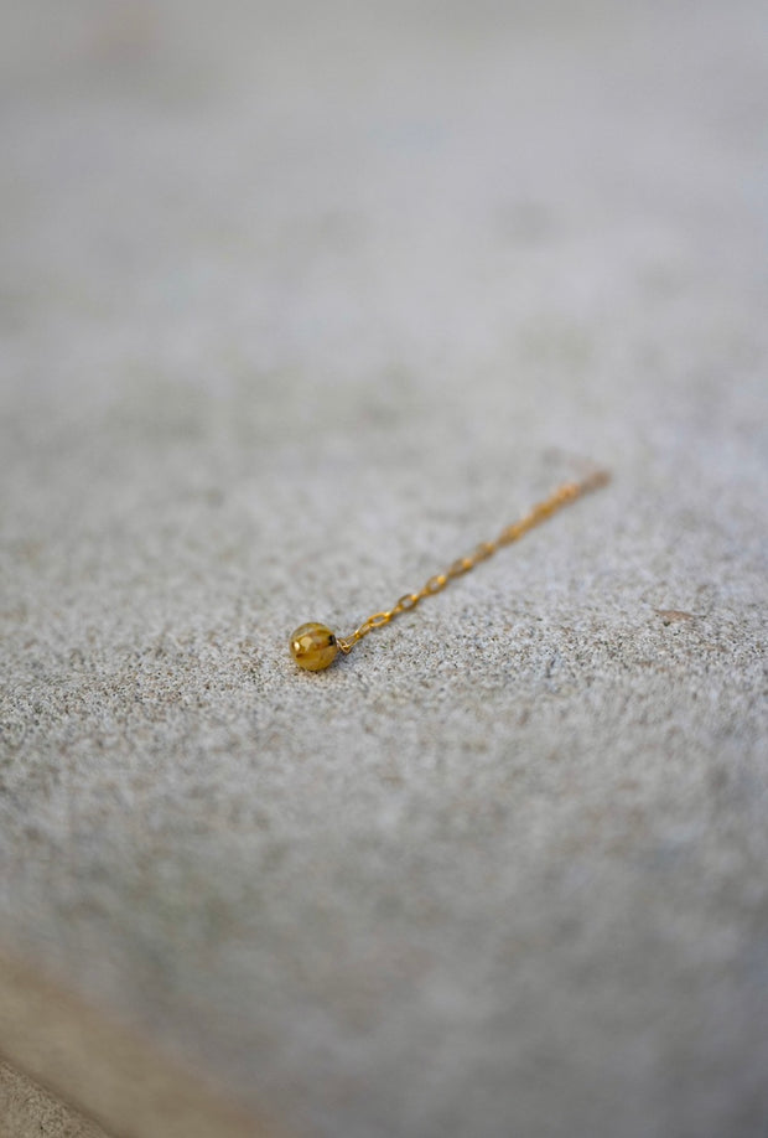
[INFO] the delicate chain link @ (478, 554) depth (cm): 11.2
